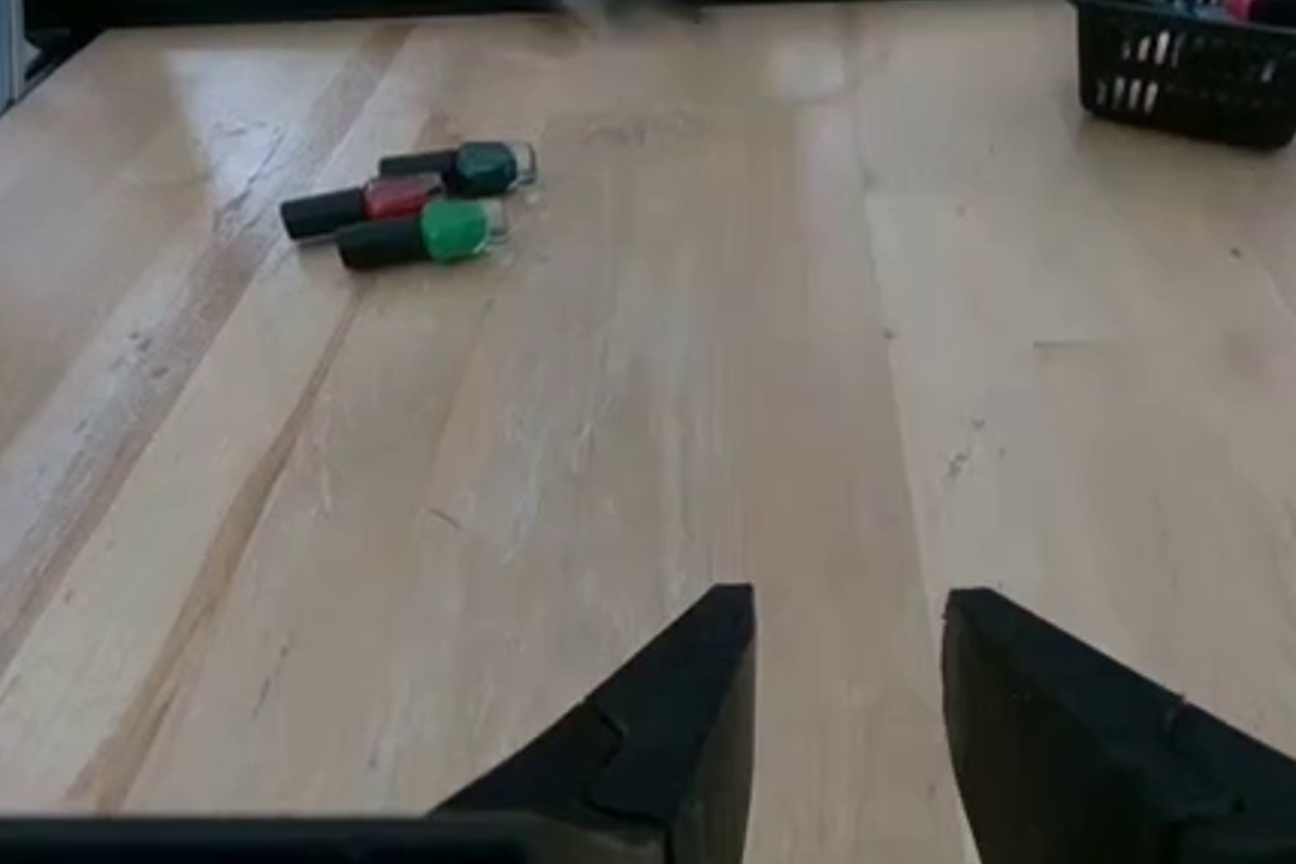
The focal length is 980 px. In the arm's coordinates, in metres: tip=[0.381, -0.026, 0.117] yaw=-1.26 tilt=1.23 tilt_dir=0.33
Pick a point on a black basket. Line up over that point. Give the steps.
Black basket: pixel (1188, 74)
Spot straight below the gripper: below the picture
Offset right in the picture ≈ 0.163 m
Offset up in the picture ≈ 0.329 m
Picture right, in the arm's axes = (cos(yaw), sin(yaw)) = (cos(-1.26), sin(-1.26)) = (0.306, -0.952)
Picture up, in the arm's axes = (-sin(yaw), cos(yaw)) = (0.952, 0.306)
Move = offset right × picture right + offset up × picture up = 0.163 × (0.306, -0.952) + 0.329 × (0.952, 0.306) = (0.363, -0.055) m
New position = tip + move = (0.381, -0.026) + (0.363, -0.055) = (0.744, -0.081) m
Length of the move = √(0.363² + (-0.055)²) = 0.367 m
Lined up before the move (within 0.02 m)? 0.367 ≥ 0.02, so no
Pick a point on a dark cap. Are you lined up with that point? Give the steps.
Dark cap: pixel (315, 216)
Spot straight below the gripper: below the picture
Offset right in the picture ≈ -0.183 m
Offset up in the picture ≈ 0.273 m
Picture right, in the arm's axes = (cos(yaw), sin(yaw)) = (cos(-1.26), sin(-1.26)) = (0.306, -0.952)
Picture up, in the arm's axes = (-sin(yaw), cos(yaw)) = (0.952, 0.306)
Move = offset right × picture right + offset up × picture up = -0.183 × (0.306, -0.952) + 0.273 × (0.952, 0.306) = (0.204, 0.258) m
New position = tip + move = (0.381, -0.026) + (0.204, 0.258) = (0.585, 0.232) m
Length of the move = √(0.204² + 0.258²) = 0.329 m
Lined up (within 0.02 m)? 0.329 ≥ 0.02, so no
